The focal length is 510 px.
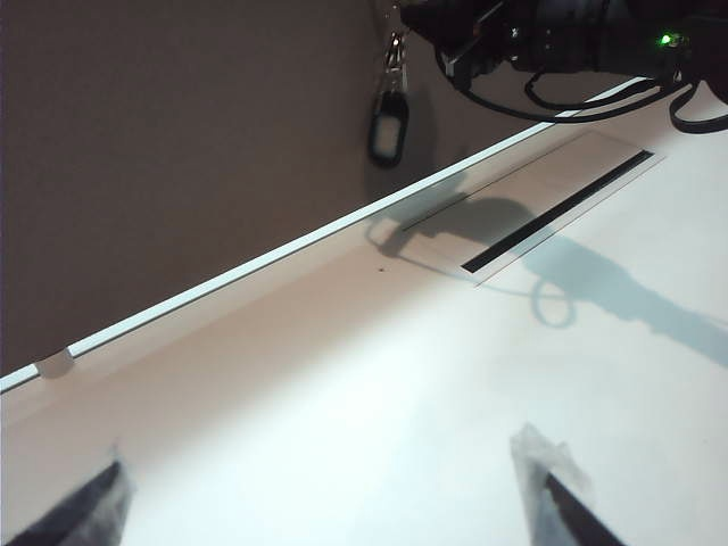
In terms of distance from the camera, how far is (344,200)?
0.502 metres

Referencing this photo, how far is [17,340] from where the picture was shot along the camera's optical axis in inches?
13.78

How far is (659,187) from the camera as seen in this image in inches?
23.74

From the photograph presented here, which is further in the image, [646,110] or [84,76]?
[646,110]

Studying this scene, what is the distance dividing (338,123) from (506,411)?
272mm

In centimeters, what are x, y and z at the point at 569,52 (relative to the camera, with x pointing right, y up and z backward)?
(12.7, 14.4, -33.8)

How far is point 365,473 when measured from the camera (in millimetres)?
325

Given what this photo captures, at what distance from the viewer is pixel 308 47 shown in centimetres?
39.2

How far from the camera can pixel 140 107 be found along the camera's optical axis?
1.075ft

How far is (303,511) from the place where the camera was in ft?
1.005

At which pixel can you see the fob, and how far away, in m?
[388,127], 0.488 m

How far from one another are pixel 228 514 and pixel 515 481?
174mm

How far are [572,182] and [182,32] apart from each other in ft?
1.499

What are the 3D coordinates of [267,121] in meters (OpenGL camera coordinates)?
(-0.081, 0.118, -0.397)

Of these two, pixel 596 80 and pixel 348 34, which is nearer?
pixel 348 34

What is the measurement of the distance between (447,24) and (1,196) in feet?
0.989

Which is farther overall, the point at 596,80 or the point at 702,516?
the point at 596,80

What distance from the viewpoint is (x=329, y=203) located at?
49.0cm
